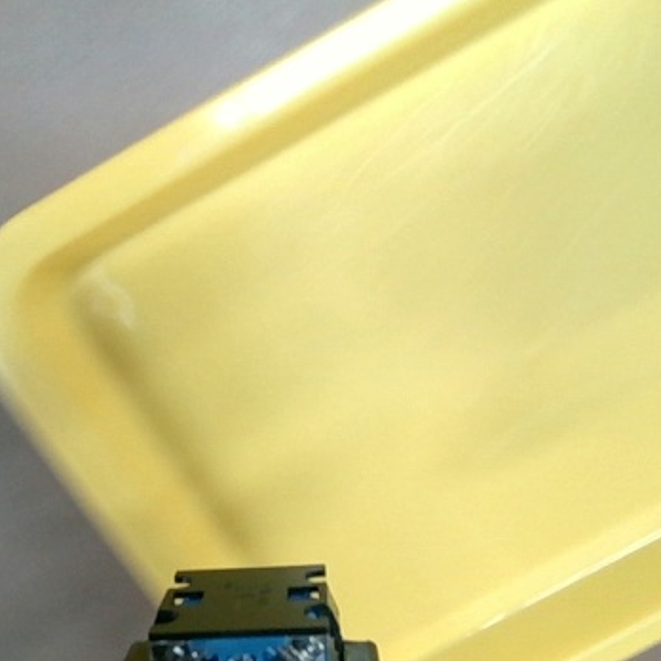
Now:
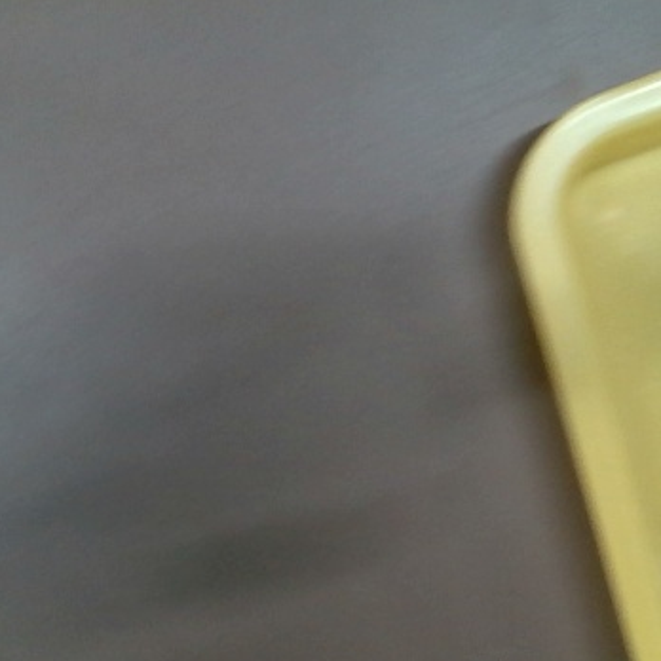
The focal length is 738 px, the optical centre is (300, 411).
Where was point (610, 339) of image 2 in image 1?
[150, 425]
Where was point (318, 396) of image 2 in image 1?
out of view
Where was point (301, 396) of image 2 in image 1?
out of view
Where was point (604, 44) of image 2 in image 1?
[40, 142]
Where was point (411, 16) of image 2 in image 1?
out of view
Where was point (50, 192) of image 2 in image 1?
out of view
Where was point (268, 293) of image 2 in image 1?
out of view
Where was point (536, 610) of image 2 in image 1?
out of view
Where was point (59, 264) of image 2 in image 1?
out of view
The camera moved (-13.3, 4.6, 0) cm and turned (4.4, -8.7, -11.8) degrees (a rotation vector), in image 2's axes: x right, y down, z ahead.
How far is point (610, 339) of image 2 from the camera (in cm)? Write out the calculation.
Match in image 1: (150, 425)
Lens distortion: small
Corrected for the turn = (150, 425) rotated by (-4.4, 8.7, 11.8) degrees = (258, 462)
Parallax in x = 258 - 610 = -352 px
Pixels from centre = 258 - 300 = -42 px
Depth = (focal length · move right - pixels from centre · move ahead) / parallax = (738 · (-13.3) - (-42) · 0) / (-352) = (-9815.4 - 0) / (-352) = -9815.4 / (-352) = 27.9 cm
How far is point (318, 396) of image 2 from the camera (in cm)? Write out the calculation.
Match in image 1: out of view, so can't triangulate
Estimated depth ≈ 29.4 cm
